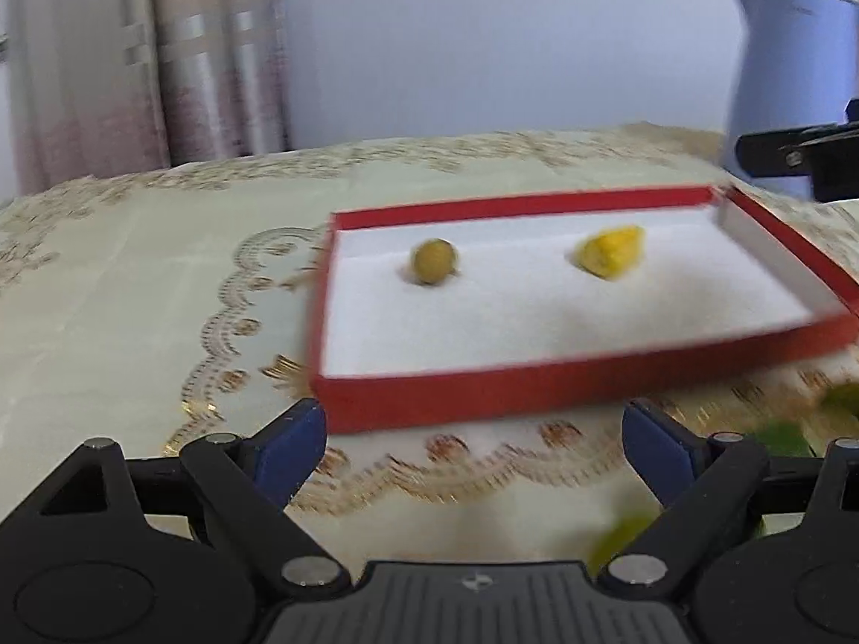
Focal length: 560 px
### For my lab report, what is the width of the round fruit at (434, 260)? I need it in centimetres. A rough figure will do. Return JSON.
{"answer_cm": 3}

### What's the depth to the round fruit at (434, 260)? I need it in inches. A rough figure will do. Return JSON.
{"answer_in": 14}

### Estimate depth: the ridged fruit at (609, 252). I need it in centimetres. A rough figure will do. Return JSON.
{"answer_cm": 35}

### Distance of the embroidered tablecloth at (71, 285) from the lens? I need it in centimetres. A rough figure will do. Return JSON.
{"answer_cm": 36}

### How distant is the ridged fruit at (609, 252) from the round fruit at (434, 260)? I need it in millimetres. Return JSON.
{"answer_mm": 113}

